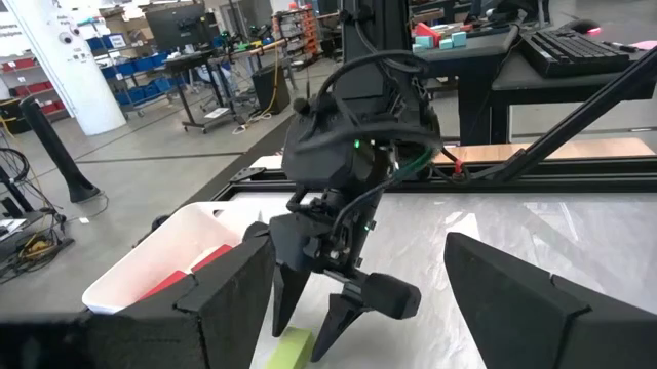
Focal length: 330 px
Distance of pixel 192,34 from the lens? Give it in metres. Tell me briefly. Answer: The depth at pixel 192,34 is 3.98 meters.
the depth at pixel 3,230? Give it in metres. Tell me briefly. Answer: From the lens, pixel 3,230 is about 2.54 meters away.
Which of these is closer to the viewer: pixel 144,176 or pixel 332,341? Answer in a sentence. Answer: Measured from the camera, the closer of pixel 144,176 and pixel 332,341 is pixel 332,341.
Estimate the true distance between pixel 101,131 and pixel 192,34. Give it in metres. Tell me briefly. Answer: As the crow flies, pixel 101,131 to pixel 192,34 is 2.34 meters.
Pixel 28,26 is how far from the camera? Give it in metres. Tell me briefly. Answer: Pixel 28,26 lies at roughly 4.17 meters from the camera.
